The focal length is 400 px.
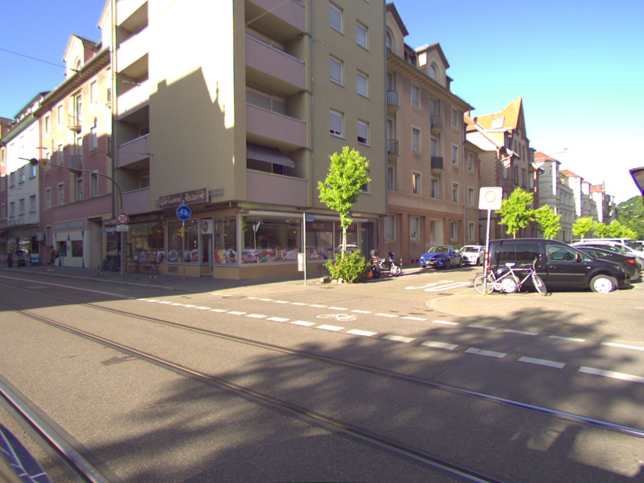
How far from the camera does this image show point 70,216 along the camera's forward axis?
103 ft

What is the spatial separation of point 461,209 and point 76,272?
99.6ft

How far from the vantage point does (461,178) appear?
35.8 m

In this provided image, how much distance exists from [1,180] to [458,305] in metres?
55.8

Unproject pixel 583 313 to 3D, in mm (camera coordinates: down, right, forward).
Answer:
(1459, 5424, 8302)

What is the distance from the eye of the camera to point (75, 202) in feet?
99.5

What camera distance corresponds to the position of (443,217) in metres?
33.0

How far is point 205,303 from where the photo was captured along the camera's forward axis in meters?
10.9

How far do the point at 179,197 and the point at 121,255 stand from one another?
401 inches

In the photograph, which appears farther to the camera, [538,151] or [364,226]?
[538,151]

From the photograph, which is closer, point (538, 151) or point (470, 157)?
point (470, 157)

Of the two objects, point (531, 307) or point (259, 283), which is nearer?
point (531, 307)

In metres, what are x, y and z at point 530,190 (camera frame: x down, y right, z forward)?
(-6.63, 27.70, 53.07)

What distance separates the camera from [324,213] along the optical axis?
21.3 metres

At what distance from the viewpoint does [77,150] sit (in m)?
31.4

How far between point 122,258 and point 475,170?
3173cm

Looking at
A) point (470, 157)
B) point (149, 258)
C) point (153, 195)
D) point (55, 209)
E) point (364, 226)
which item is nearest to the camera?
point (153, 195)

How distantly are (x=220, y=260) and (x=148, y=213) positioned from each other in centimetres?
673

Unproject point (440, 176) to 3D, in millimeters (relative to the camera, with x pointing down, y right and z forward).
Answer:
(-5214, 9782, 32926)

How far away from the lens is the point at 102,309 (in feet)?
33.2

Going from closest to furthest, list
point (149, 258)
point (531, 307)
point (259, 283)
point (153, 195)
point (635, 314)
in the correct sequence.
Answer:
point (635, 314), point (531, 307), point (259, 283), point (153, 195), point (149, 258)

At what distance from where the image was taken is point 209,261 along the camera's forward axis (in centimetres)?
1970

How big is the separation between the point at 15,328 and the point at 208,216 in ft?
37.6
